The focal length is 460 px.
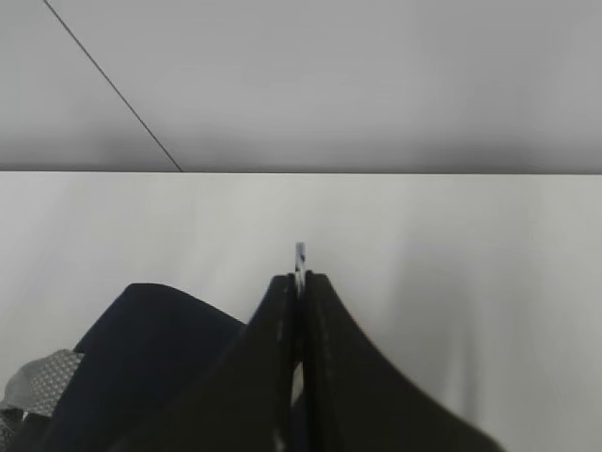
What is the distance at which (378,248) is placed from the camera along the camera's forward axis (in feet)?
1.18

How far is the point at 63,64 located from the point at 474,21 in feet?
1.18

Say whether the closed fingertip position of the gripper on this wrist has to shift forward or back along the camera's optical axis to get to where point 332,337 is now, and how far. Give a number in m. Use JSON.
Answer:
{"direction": "back", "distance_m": 0.035}

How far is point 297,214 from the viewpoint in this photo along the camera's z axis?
0.40 meters

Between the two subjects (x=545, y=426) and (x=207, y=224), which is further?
(x=207, y=224)

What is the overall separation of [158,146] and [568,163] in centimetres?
41.2

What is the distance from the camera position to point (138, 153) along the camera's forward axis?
54.4 centimetres

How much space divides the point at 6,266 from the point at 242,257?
0.26 meters

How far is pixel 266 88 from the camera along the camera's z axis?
404 millimetres

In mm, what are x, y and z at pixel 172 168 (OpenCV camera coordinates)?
(-157, -49, 554)

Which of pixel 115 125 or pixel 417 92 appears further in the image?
pixel 115 125

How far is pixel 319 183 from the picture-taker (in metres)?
0.41

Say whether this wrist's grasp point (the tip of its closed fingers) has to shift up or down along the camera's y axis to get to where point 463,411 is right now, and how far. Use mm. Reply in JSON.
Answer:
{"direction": "down", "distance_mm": 98}

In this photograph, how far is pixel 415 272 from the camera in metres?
0.34

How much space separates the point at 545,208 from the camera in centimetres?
33.6

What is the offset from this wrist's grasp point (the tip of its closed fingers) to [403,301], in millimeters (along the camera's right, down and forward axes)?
(74, 41, 211)

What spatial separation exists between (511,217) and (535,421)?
5.44 inches

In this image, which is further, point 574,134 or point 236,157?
point 236,157

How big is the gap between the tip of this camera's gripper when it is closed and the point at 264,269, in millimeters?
263

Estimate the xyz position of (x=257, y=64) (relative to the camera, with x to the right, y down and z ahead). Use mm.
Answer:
(-38, -119, 382)

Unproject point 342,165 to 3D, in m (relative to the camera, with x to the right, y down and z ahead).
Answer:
(0.041, -0.045, 0.478)

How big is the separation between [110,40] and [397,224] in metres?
0.29

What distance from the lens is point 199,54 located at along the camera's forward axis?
0.39 metres

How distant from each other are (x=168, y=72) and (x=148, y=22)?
5.2 centimetres

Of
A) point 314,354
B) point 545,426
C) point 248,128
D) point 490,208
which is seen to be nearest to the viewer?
point 314,354

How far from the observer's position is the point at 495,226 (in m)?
0.34

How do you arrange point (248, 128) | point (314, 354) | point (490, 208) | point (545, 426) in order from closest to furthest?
point (314, 354) < point (545, 426) < point (490, 208) < point (248, 128)
